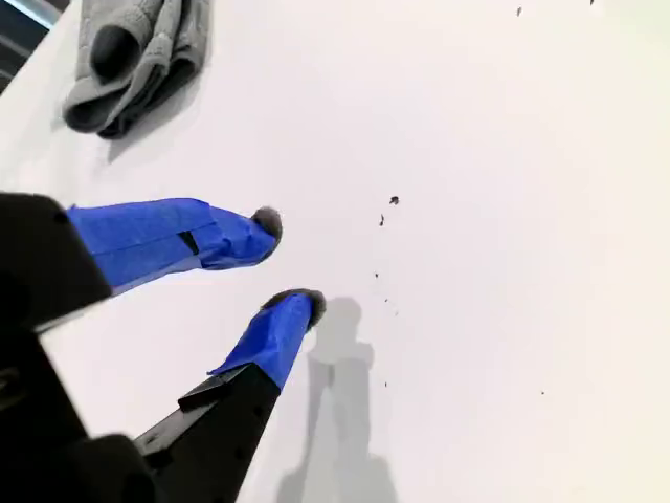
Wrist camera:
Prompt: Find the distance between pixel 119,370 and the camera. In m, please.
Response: Estimated at 0.216 m.

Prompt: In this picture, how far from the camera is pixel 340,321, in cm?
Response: Maybe 16.2 cm.

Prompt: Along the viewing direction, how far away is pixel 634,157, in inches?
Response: Close to 5.0 in.

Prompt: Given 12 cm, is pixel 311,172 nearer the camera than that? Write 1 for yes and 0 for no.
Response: 0

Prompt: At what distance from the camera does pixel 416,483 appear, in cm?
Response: It's roughly 13.0 cm from the lens.

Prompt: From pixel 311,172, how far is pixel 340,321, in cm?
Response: ~6.6 cm

